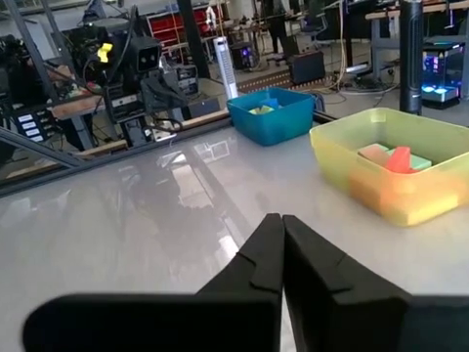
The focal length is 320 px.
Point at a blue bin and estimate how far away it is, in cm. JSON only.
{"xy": [277, 126], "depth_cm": 58.6}
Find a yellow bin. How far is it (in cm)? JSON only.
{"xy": [411, 197], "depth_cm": 30.0}
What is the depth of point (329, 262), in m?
0.07
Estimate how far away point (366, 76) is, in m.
3.71
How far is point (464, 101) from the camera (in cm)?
263.0
